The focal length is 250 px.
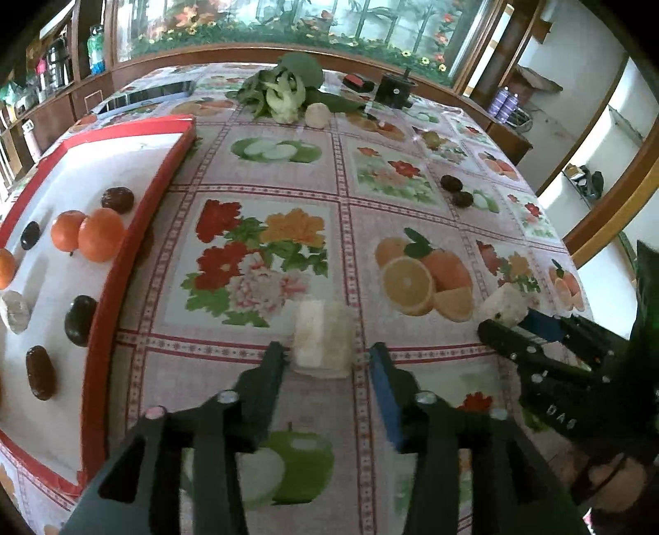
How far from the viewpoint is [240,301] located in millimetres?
135

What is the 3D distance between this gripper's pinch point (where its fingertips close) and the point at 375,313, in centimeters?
4.0

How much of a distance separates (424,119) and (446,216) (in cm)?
28.9

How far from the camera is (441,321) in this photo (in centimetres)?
16.1

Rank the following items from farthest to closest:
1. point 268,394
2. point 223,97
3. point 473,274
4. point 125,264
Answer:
point 223,97 > point 473,274 > point 125,264 > point 268,394

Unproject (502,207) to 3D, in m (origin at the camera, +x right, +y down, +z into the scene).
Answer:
(0.240, -0.104, 0.271)

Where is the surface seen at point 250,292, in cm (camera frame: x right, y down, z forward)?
(-4.3, 0.5, 14.0)

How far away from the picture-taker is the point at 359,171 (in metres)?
0.22

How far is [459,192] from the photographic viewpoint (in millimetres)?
231

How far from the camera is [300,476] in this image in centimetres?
9.6

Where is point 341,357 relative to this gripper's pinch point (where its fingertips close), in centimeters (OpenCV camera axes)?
(0.8, 0.1, -1.0)

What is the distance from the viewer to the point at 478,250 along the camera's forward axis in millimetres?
211

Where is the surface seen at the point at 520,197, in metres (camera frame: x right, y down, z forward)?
(0.312, -0.139, 0.299)

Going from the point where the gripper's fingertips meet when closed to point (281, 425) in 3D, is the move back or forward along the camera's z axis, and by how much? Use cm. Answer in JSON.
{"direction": "back", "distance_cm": 2.2}

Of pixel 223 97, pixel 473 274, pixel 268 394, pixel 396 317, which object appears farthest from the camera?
pixel 223 97

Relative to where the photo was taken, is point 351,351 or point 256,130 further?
point 256,130

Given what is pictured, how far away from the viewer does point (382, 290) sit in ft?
0.53

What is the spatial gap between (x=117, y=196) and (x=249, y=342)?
0.15 metres

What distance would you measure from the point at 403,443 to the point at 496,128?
60.77 inches

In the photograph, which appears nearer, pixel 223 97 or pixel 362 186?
pixel 362 186

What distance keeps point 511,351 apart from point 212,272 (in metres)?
0.20

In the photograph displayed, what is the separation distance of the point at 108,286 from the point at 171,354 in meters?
0.05

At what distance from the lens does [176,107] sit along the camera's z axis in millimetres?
240

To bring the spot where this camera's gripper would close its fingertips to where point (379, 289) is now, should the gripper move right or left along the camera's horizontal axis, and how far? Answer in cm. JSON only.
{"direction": "right", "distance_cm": 3.5}

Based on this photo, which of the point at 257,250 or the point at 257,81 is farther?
the point at 257,81

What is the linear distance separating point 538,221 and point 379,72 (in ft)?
3.48

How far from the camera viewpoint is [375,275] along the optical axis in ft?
0.55
